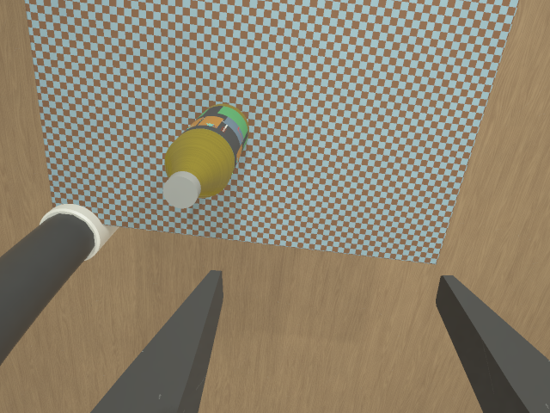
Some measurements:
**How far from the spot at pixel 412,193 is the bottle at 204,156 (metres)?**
0.321

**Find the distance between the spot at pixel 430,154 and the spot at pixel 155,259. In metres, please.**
1.195

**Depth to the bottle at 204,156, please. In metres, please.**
0.392

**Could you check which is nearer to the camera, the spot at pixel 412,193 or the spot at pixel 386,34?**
spot at pixel 386,34

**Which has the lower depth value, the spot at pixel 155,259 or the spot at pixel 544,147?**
spot at pixel 544,147

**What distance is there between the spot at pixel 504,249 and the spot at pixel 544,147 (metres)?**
0.366

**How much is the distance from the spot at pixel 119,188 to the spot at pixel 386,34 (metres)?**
0.415

